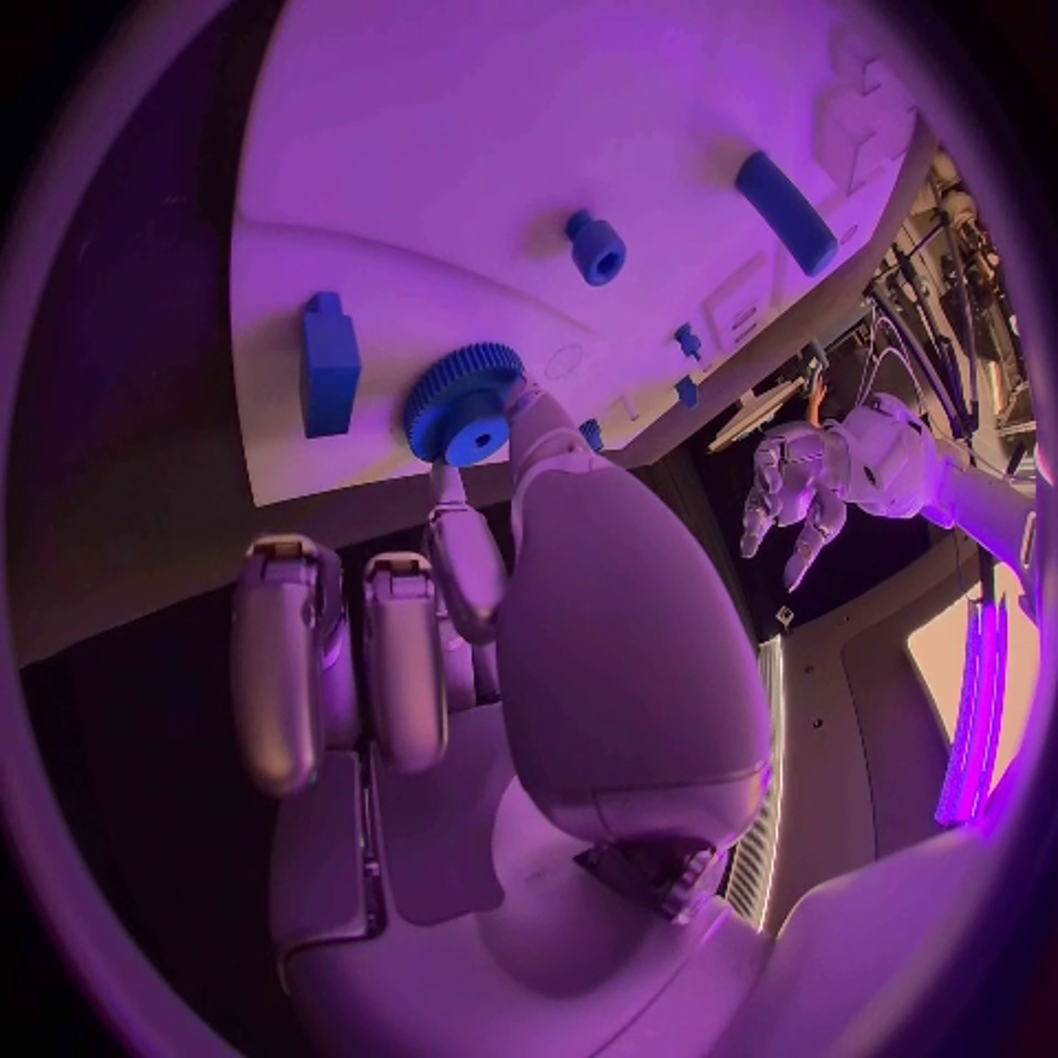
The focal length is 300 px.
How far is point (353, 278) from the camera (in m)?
0.060
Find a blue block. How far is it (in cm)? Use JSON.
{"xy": [331, 364], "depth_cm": 5.5}
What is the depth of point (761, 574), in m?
2.081
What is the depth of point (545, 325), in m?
0.117
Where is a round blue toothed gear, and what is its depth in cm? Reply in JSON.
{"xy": [452, 413], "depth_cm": 11.4}
